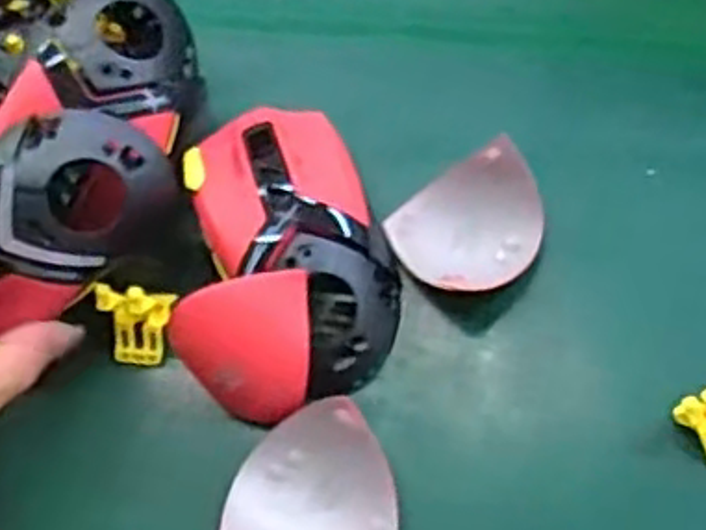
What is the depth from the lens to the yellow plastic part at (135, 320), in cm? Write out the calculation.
Edge pixels: (93, 297), (178, 297)
Real size across the view ≈ 3.2 cm
Size in pixels = 178 - 93 = 85 px
Focal length ≈ 1040 px
Distance from the camera = focal length × real size / size in pixels = 1040 × 3.2 / 85 = 39.2 cm
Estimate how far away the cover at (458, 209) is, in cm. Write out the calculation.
Edge pixels: (404, 268), (536, 182)
Real size across the view ≈ 6.2 cm
Size in pixels = √((536 - 404)² + (268 - 182)²) = 158 px
Distance from the camera = focal length × real size / size in pixels = 1040 × 6.2 / 158 = 40.8 cm
